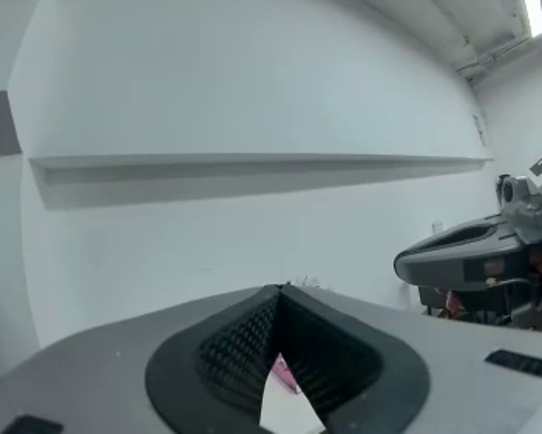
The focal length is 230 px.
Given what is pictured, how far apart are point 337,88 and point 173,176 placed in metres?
0.981

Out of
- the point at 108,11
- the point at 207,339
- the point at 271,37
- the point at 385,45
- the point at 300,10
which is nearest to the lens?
the point at 207,339

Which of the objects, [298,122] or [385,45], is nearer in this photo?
[298,122]

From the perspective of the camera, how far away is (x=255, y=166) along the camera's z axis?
1044 mm

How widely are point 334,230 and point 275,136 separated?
60.2 centimetres

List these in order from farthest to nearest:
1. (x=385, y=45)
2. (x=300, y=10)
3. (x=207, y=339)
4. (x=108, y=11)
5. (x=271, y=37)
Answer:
(x=385, y=45), (x=300, y=10), (x=271, y=37), (x=108, y=11), (x=207, y=339)

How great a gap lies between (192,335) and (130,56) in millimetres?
1001

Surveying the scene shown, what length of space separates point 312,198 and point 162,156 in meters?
0.737

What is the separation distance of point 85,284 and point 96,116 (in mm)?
579

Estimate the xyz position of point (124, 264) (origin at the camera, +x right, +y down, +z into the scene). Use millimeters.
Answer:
(-526, 187, 777)

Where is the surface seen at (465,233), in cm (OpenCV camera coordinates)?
(18.0, 2.3, 18.1)

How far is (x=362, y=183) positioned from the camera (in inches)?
53.66

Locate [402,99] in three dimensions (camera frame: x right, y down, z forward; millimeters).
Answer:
(1019, -875, 1488)

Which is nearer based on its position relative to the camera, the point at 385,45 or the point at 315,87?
the point at 315,87

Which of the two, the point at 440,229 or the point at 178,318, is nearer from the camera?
the point at 178,318

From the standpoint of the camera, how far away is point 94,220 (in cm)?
73.8

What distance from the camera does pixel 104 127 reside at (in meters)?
0.625

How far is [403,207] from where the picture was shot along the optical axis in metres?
1.548

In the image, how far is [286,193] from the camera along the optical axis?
43.59 inches

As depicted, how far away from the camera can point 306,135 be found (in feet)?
3.253

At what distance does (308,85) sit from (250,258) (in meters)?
0.878

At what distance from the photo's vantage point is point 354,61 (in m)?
1.274

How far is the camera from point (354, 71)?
125.0cm
